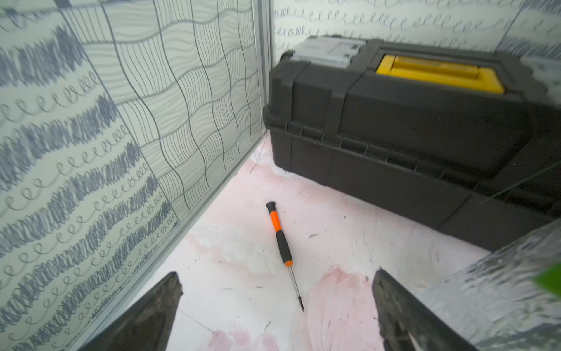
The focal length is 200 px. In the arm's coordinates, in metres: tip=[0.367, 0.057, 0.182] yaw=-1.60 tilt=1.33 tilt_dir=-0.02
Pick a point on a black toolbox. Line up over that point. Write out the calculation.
Black toolbox: pixel (394, 127)
Where the gripper would land: below the picture
Error right in the picture ≈ 0.136 m
Error up in the picture ≈ 0.165 m
Picture right, in the arm's axes = (cos(yaw), sin(yaw)) = (cos(-1.60), sin(-1.60)) = (-0.029, -1.000)
Picture up, in the arm's axes = (-sin(yaw), cos(yaw)) = (1.000, -0.029)
Move = error right · picture right + error up · picture up = 0.136 · (-0.029, -1.000) + 0.165 · (1.000, -0.029) = (0.161, -0.141) m
Goal = tip + move = (0.367, 0.057) + (0.161, -0.141) = (0.528, -0.084) m
Length of the move = √(0.161² + (-0.141)²) = 0.214 m
Lined up already (within 0.02 m)? 0.214 ≥ 0.02, so no
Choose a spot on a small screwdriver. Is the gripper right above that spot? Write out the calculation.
Small screwdriver: pixel (279, 234)
Where the gripper would land: below the picture
Error right in the picture ≈ 0.001 m
Error up in the picture ≈ 0.120 m
Picture right, in the arm's axes = (cos(yaw), sin(yaw)) = (cos(-1.60), sin(-1.60)) = (-0.029, -1.000)
Picture up, in the arm's axes = (-sin(yaw), cos(yaw)) = (1.000, -0.029)
Move = error right · picture right + error up · picture up = 0.001 · (-0.029, -1.000) + 0.120 · (1.000, -0.029) = (0.120, -0.004) m
Goal = tip + move = (0.367, 0.057) + (0.120, -0.004) = (0.487, 0.053) m
Length of the move = √(0.120² + (-0.004)²) = 0.120 m
Lined up (within 0.02 m)? 0.120 ≥ 0.02, so no
